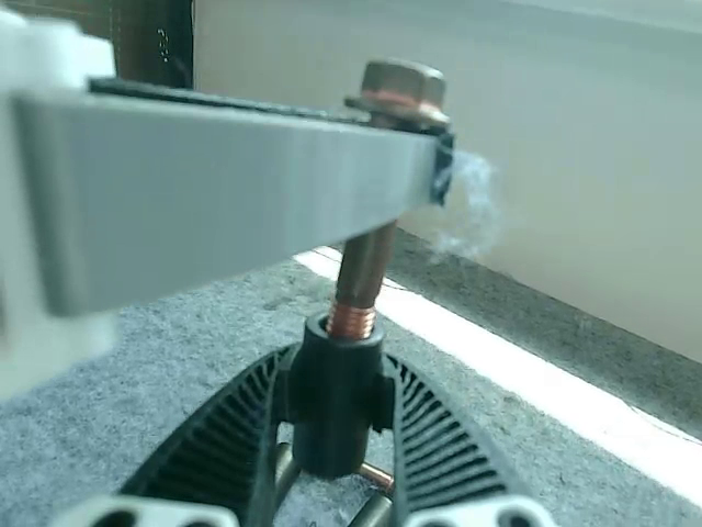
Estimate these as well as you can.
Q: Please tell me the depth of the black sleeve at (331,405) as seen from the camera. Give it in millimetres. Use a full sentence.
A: Measured from the camera, the black sleeve at (331,405) is 115 millimetres away.
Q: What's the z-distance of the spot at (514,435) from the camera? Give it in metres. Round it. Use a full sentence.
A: Measured from the camera, the spot at (514,435) is 0.31 metres away.
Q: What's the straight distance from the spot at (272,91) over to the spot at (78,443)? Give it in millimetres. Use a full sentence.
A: The spot at (272,91) and the spot at (78,443) are 501 millimetres apart.
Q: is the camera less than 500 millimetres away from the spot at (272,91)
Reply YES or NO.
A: NO
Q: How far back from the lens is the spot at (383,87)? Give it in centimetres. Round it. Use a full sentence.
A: The estimated depth of the spot at (383,87) from the camera is 10 centimetres.
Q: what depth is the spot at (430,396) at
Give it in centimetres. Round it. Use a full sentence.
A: The camera sees the spot at (430,396) at a depth of 11 centimetres.
